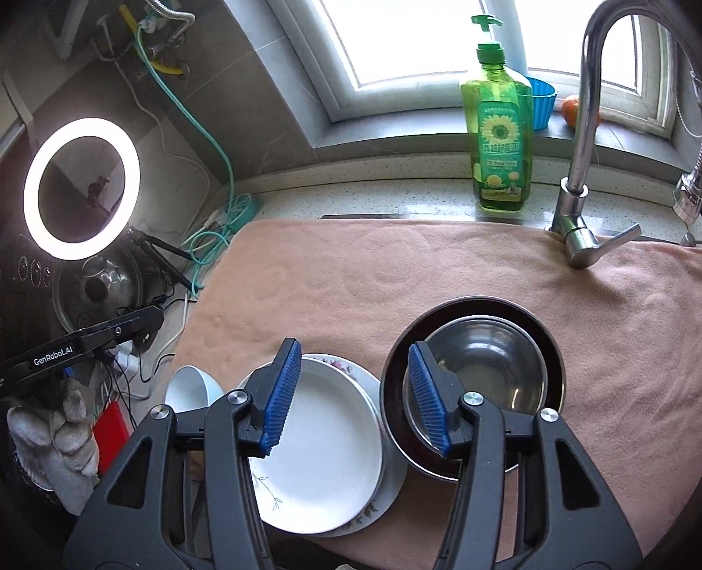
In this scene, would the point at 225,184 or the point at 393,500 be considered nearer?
the point at 393,500

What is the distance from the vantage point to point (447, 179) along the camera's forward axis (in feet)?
1.433

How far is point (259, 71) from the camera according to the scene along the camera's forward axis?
0.354 m

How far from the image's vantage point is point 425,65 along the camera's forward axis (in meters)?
0.395

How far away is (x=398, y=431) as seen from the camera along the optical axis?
17.3cm

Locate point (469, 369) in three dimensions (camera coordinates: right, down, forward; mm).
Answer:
(95, 76, 198)

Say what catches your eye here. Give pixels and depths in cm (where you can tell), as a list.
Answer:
- white plate [324,433]: 24.2 cm
- pot lid [94,289]
- green soap bottle [500,127]: 24.8 cm
- ring light [81,188]
- faucet [578,175]
- peach towel [395,272]: 33.0 cm

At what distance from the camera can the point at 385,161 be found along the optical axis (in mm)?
456

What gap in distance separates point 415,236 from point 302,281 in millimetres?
167

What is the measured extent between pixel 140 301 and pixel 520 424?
33.05 inches

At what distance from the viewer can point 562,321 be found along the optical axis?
21.8 cm

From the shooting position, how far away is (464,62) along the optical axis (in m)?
0.358

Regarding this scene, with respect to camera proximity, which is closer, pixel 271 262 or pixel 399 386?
pixel 399 386

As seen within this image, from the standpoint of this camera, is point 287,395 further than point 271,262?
No

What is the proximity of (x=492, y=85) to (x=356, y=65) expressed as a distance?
347 millimetres

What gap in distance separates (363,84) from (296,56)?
0.155 m

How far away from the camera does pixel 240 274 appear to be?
0.438 metres

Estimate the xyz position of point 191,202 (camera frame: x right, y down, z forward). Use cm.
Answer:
(-43.3, -19.8, 61.3)
